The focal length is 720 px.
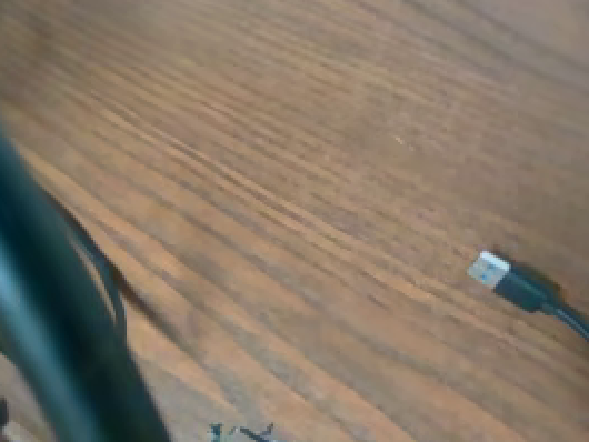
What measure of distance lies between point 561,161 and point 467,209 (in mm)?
46

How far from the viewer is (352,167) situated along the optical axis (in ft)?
1.067

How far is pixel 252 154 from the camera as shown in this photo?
13.03 inches

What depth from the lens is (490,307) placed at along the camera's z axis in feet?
0.974

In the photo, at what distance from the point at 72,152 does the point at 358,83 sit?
0.455 feet

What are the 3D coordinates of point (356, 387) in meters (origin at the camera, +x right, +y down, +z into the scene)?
(0.024, 0.066, 0.287)

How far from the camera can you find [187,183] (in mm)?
327

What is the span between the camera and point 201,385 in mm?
291

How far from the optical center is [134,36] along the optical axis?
0.361 metres

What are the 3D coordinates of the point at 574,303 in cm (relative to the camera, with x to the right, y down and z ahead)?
(11.0, 3.3, 29.6)

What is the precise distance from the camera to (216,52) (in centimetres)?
35.4

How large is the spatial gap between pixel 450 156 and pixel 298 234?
7.5cm

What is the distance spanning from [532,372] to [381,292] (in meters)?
0.065

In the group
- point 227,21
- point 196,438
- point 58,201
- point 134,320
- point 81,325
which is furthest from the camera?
point 227,21

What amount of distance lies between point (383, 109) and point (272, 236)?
0.258ft

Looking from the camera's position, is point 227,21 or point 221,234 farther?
point 227,21

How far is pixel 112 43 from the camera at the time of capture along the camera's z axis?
1.185ft

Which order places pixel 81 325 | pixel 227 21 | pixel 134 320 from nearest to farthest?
pixel 81 325
pixel 134 320
pixel 227 21

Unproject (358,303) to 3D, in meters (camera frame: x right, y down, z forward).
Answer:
(0.026, 0.034, 0.301)

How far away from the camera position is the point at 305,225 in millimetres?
316

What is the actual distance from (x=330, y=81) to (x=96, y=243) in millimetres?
132

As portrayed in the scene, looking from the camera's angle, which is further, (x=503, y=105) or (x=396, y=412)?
(x=503, y=105)

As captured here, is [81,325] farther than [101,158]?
No
